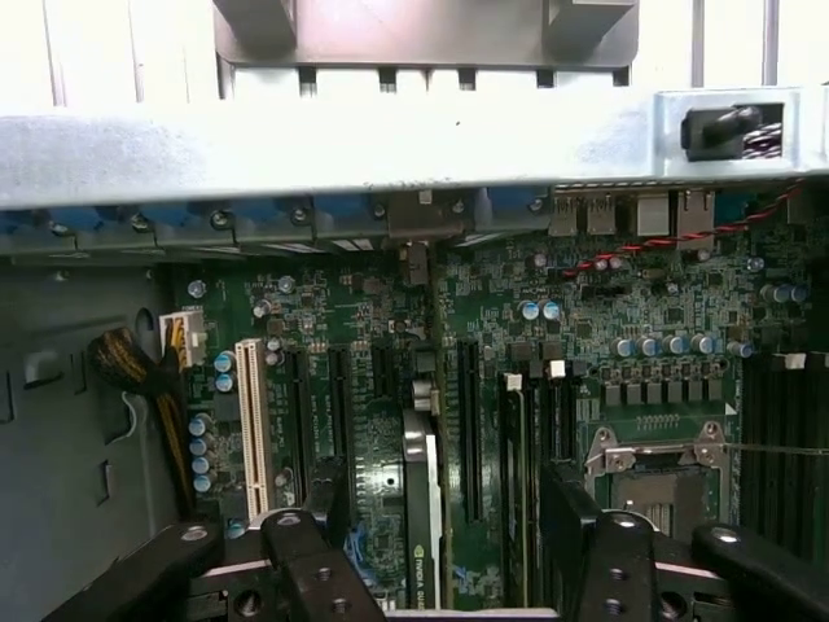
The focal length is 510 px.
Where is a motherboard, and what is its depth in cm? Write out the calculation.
Location: (591, 344)
Edges: (192, 437), (744, 380)
Size in pixels = √((744 - 192)² + (437 - 380)²) = 555 px
Real size ≈ 27.4 cm
Depth = focal length × real size / size in pixels = 510 × 27.4 / 555 = 25.2 cm
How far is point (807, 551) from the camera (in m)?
0.263
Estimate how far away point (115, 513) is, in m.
0.193
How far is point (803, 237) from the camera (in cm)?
25.2
